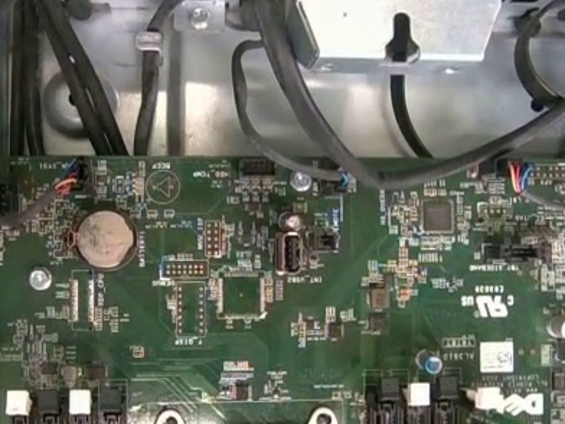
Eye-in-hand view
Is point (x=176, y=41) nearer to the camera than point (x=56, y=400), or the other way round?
Point (x=56, y=400).
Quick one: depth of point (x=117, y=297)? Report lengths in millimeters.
200 millimetres.
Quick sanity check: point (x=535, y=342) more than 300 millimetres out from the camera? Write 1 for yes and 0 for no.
0
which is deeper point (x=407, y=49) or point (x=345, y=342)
Point (x=345, y=342).
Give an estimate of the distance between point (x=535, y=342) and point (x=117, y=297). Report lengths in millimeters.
157 millimetres.
